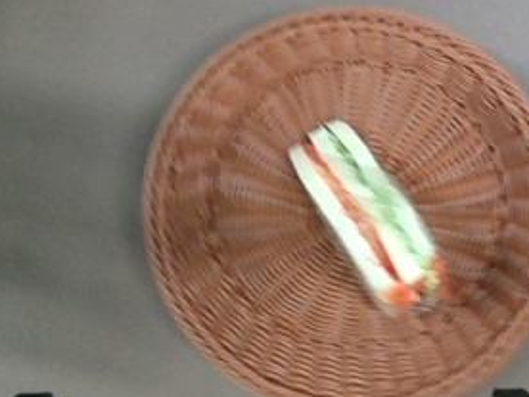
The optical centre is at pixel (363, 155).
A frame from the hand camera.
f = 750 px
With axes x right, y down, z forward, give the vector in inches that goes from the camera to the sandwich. (0.0, 1.6, 18.6)
